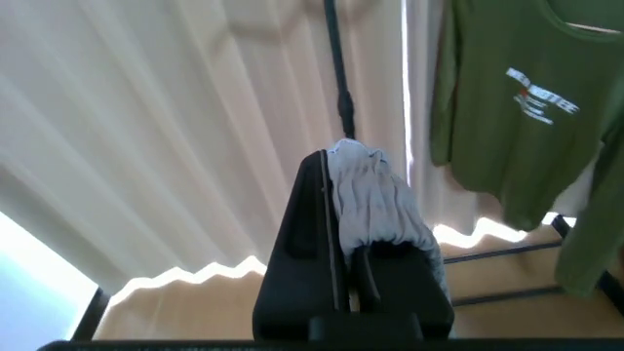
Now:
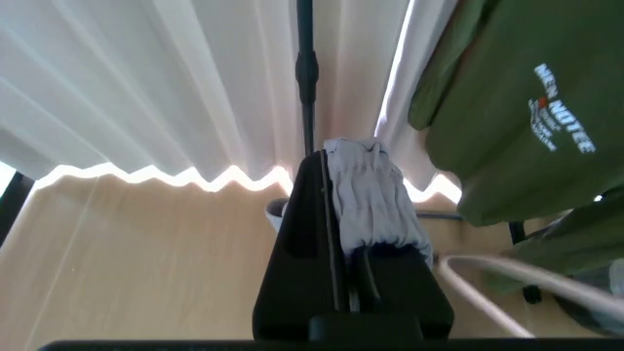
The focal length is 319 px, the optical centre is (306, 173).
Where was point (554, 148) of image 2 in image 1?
[550, 122]
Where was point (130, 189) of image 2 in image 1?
[194, 291]
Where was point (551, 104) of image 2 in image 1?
[530, 90]
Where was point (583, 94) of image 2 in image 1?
[547, 73]
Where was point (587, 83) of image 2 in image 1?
[545, 65]
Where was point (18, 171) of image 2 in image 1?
[98, 287]
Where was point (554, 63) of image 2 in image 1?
[518, 62]
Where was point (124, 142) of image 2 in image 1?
[193, 238]
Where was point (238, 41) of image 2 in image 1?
[286, 121]
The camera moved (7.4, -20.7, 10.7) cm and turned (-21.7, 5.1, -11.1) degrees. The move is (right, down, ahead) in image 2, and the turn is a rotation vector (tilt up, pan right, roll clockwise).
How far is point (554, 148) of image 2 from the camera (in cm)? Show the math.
In image 1: (550, 122)
Lens distortion: too large to triangulate
Estimated depth: about 50.4 cm
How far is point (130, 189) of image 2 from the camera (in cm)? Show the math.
In image 1: (194, 291)
Lens distortion: small
Without the rotation = (194, 291) rotated by (21.7, -5.1, 11.1) degrees = (159, 142)
Disparity in y = 142 - 189 = -47 px
Pixels from centre = 142 - 173 = -31 px
Depth = (focal length * move down - pixels from centre * move ahead) / disparity = (319 * (-20.7) - (-31) * 10.7) / (-47) = (-6603.3 - (-331.7)) / (-47) = -6271.6 / (-47) = 133.4 cm
